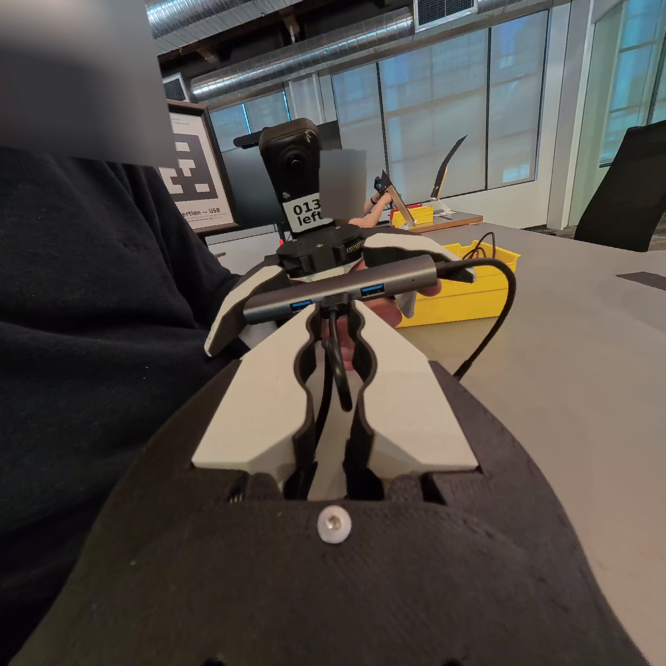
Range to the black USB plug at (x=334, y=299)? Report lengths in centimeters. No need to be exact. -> Around 14 centimeters.
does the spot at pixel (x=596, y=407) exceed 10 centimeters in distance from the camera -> Yes.
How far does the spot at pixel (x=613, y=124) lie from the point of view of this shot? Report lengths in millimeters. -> Around 4019 millimeters.
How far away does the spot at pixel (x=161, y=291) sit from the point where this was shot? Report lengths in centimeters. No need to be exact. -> Around 30 centimeters.
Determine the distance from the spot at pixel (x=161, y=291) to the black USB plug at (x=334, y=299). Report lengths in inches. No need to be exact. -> Around 10 inches.
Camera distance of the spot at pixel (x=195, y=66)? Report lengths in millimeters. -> Around 3812 millimeters.
